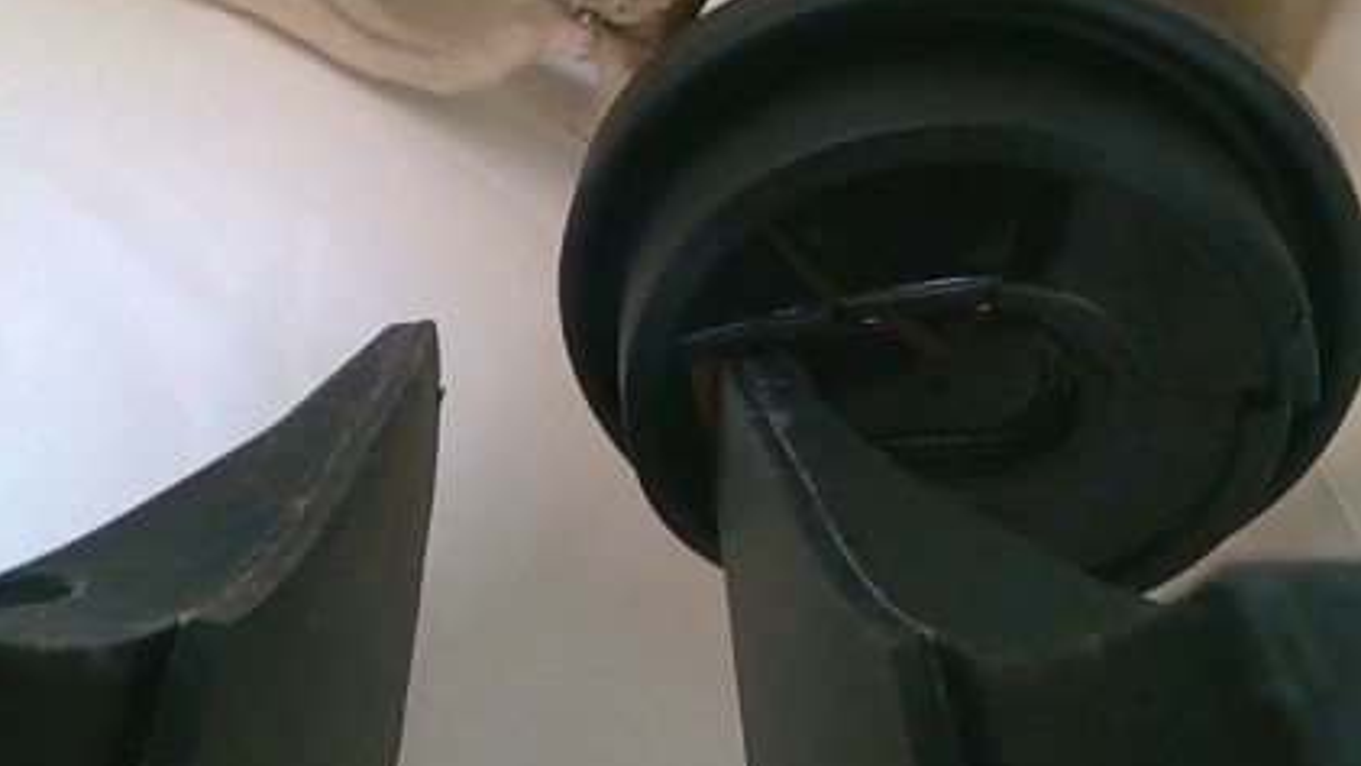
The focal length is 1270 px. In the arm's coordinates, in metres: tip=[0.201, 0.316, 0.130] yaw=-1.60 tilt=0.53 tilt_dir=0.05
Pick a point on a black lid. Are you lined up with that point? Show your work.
Black lid: pixel (964, 179)
Spot straight below the gripper: (569, 369)
Gap right in the image ≈ 0.042 m
Gap up in the image ≈ 0.026 m
Image right, in the arm's axes = (cos(yaw), sin(yaw)) = (cos(-1.60), sin(-1.60)) = (-0.029, -1.000)
Image up, in the arm's axes = (-sin(yaw), cos(yaw)) = (1.000, -0.029)
Move = gap right × image right + gap up × image up = 0.042 × (-0.029, -1.000) + 0.026 × (1.000, -0.029) = (0.025, -0.043) m
New position = tip + move = (0.201, 0.316) + (0.025, -0.043) = (0.226, 0.273) m
Distance to move = √(0.025² + (-0.043)²) = 0.050 m
Lined up (within 0.02 m)? 0.050 ≥ 0.02, so no
